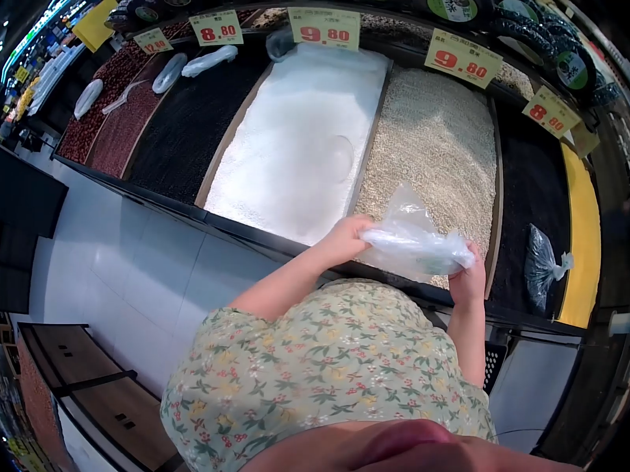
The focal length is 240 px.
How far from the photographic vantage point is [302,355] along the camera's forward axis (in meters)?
0.218

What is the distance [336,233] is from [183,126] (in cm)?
64.6

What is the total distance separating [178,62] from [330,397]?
47.45 inches

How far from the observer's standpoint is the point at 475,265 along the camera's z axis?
0.350 m

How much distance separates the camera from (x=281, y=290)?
389 mm

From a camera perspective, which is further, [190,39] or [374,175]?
[190,39]

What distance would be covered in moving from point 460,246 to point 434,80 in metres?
0.608

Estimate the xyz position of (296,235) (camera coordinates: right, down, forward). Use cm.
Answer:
(-4.6, -0.2, 59.5)

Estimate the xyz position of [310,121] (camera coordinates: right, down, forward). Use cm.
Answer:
(-1.0, -31.2, 61.0)

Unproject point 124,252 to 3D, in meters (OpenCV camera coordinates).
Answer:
(-1.730, 0.164, 1.702)

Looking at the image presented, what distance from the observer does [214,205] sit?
0.629 meters

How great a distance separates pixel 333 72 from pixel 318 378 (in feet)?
2.522

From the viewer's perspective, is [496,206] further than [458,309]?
Yes

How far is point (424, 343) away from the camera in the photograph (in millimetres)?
264

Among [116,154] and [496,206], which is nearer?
[496,206]

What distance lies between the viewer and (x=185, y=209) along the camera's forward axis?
2.088ft

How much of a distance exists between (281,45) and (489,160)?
819 millimetres

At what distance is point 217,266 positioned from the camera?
144.7 cm

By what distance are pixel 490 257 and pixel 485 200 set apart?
0.163m

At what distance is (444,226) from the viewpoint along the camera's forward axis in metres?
0.551

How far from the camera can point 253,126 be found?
64.9 cm

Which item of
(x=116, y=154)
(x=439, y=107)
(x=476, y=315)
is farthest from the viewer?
(x=116, y=154)

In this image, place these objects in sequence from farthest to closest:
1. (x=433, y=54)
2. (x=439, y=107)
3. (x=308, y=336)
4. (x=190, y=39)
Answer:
(x=190, y=39) > (x=439, y=107) > (x=433, y=54) > (x=308, y=336)
